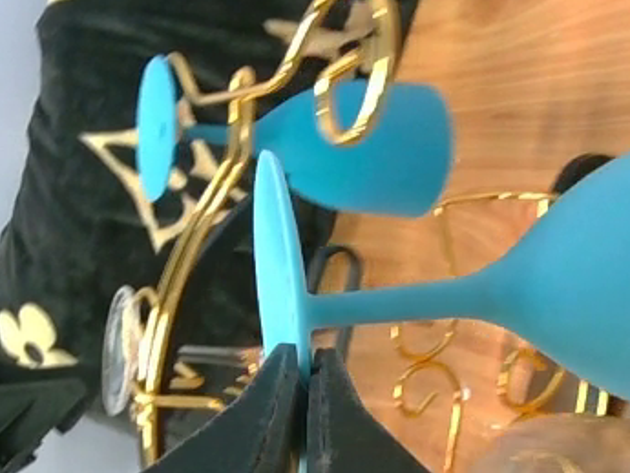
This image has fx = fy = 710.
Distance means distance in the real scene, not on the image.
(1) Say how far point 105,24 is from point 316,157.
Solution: 343 mm
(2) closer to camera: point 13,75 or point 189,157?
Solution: Point 189,157
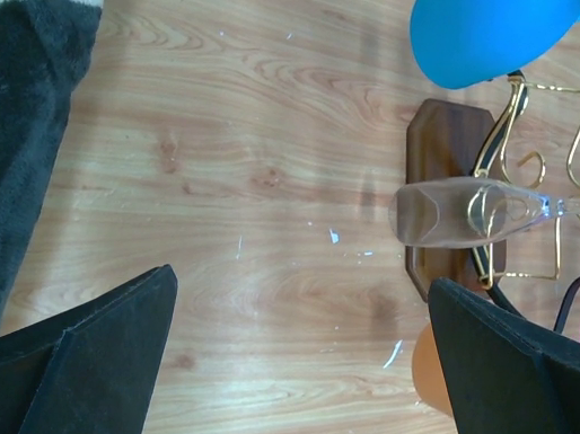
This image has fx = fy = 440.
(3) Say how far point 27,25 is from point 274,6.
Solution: 271 mm
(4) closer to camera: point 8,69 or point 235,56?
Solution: Point 8,69
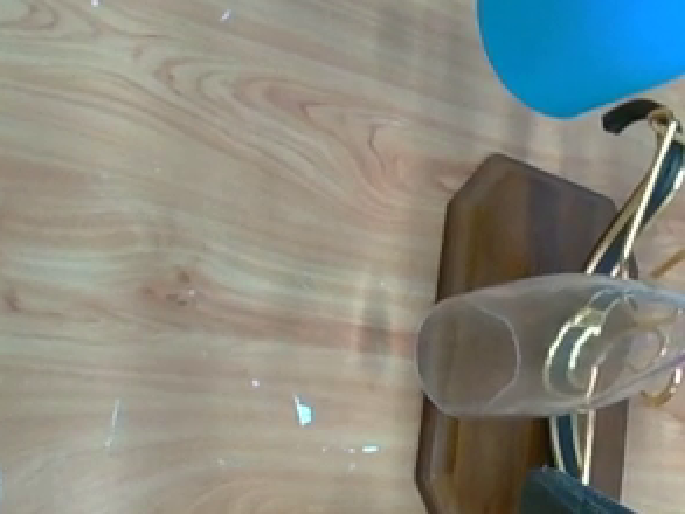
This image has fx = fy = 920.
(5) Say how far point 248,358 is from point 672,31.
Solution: 216 mm
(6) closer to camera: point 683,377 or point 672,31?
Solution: Point 672,31
